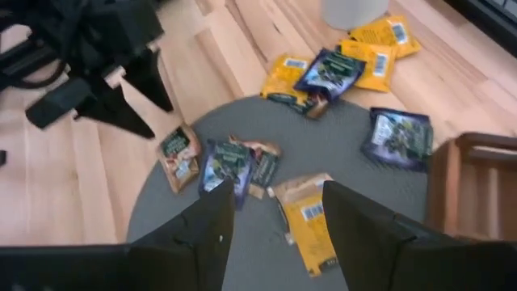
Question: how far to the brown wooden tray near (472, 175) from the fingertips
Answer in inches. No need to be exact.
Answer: 10 inches

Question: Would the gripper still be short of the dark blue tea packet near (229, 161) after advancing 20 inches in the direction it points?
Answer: nope

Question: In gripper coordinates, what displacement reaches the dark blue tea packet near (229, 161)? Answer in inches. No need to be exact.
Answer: 2 inches to the left, 3 inches down and 8 inches forward

